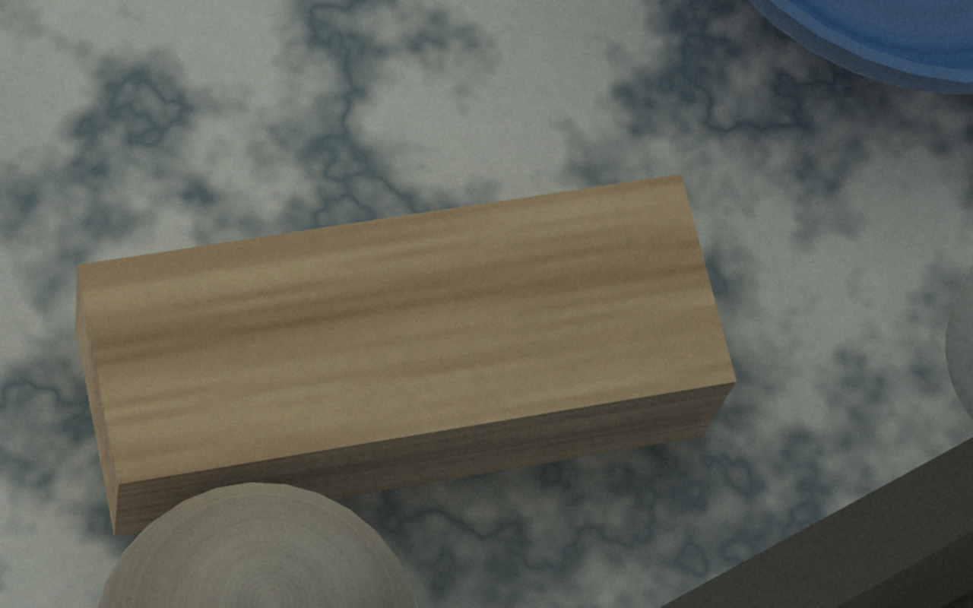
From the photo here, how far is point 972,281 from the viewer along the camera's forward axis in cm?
65.7

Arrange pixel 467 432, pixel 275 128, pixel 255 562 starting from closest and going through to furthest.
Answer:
pixel 255 562, pixel 467 432, pixel 275 128

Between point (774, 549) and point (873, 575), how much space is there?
0.048 ft

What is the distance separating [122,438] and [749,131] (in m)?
0.175

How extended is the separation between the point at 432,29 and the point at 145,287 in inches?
4.38

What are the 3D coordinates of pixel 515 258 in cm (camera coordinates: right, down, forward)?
(0.6, -1.0, 64.2)

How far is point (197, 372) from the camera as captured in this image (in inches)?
24.48

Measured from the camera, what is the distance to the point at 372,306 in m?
0.633

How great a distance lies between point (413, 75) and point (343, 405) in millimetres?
103

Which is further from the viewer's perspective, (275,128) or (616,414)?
(275,128)

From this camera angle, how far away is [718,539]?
0.661m

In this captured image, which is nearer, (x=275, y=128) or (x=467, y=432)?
(x=467, y=432)

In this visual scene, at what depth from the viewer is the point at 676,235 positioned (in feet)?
2.129

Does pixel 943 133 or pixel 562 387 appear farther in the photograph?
pixel 943 133

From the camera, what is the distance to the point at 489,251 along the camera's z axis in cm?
64.1

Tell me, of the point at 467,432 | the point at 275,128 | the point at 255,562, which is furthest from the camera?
the point at 275,128

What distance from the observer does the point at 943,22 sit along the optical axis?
2.343ft

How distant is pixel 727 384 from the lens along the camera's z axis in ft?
2.094

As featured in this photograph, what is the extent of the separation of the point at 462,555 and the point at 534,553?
1.6 cm

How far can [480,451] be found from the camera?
0.644 m

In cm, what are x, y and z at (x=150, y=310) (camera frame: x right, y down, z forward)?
(-7.0, 0.1, 62.5)

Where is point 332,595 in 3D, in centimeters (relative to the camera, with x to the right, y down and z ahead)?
(-3.0, 5.6, 57.7)

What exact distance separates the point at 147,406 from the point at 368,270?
56 millimetres
